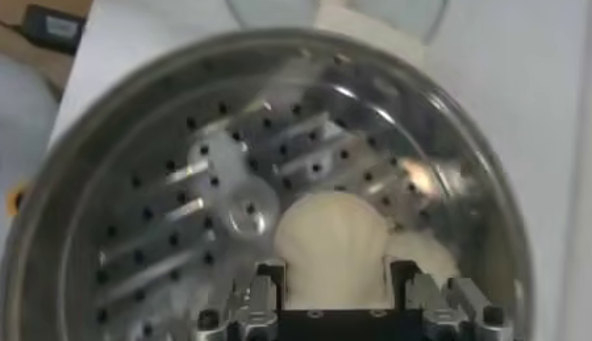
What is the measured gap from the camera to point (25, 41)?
3.758ft

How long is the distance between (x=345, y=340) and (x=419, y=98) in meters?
0.176

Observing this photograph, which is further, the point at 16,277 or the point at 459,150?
the point at 459,150

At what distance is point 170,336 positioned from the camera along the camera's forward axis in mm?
291

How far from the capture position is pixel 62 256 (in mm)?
278

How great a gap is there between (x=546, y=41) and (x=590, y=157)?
0.159 m

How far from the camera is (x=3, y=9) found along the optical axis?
1.146 meters

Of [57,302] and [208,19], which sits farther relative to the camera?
[208,19]

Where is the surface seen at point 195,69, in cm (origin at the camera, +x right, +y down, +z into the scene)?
(-6.0, -6.1, 26.5)

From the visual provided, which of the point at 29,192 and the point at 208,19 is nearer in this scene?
the point at 29,192

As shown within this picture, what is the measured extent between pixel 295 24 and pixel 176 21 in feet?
0.421

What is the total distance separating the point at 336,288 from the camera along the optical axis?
0.225m

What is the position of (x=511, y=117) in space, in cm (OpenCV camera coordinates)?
(26.7, -6.5, 52.3)

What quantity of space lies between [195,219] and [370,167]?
135 mm

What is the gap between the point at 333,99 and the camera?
1.069 ft

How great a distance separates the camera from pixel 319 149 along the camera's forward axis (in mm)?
329

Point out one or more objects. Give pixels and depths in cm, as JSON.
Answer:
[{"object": "steamed baozi", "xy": [329, 242], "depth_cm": 23.2}, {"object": "perforated tray", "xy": [188, 216], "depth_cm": 30.4}]

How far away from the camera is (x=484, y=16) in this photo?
0.535 metres
